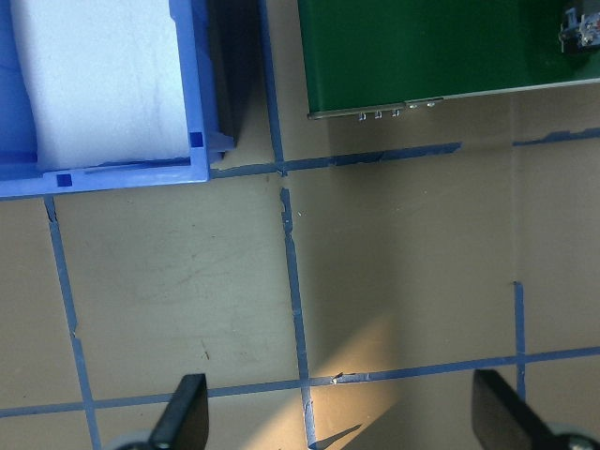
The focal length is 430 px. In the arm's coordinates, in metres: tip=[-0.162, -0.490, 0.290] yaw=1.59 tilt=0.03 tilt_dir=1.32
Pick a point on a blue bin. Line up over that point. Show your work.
Blue bin: pixel (22, 180)
Spot straight below the gripper: (309, 247)
Error right in the image ≈ -0.204 m
Error up in the image ≈ 0.077 m
Image right, in the arm's axes = (cos(yaw), sin(yaw)) = (cos(1.59), sin(1.59)) = (-0.019, 1.000)
Image up, in the arm's axes = (-sin(yaw), cos(yaw)) = (-1.000, -0.019)
Move = error right × image right + error up × image up = -0.204 × (-0.019, 1.000) + 0.077 × (-1.000, -0.019) = (-0.073, -0.205) m
Target = tip + move = (-0.162, -0.490) + (-0.073, -0.205) = (-0.235, -0.695) m
Length of the move = √((-0.073)² + (-0.205)²) = 0.218 m
Lined up before the move (within 0.02 m)? 0.218 ≥ 0.02, so no
